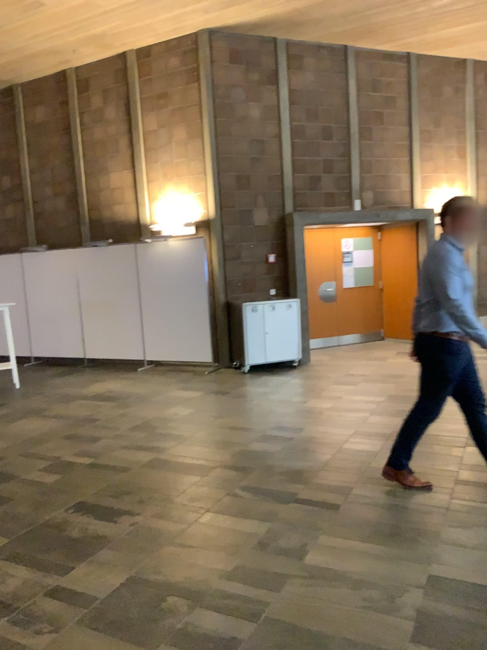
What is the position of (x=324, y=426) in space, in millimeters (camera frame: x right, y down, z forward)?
(724, 933, 4895)

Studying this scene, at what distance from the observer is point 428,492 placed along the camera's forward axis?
343cm

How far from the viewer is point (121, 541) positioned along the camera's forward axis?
10.0ft

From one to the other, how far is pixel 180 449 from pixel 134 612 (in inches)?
82.1

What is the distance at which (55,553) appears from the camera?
2.97m

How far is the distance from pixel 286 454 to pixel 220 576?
5.56ft

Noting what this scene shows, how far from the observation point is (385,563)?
8.80 ft

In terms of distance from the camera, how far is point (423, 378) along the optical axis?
339cm

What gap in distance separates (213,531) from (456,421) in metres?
2.31

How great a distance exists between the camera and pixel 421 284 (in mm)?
3326

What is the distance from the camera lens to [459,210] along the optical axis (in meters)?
3.22

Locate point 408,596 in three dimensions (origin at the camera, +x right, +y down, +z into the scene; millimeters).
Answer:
(731, 1218, 2418)

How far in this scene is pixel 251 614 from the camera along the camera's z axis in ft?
7.74

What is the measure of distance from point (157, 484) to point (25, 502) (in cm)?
88

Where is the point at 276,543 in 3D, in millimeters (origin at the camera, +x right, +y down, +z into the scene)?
(173, 1188, 2928)

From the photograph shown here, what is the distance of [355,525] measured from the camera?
121 inches
